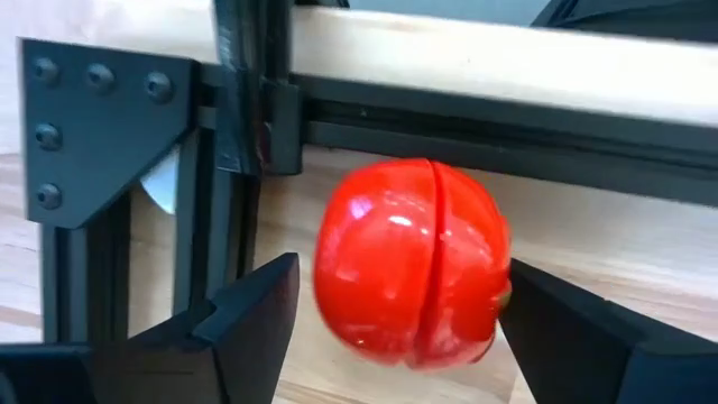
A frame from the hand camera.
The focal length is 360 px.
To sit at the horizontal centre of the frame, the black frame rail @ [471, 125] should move left.
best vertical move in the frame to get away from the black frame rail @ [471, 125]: down
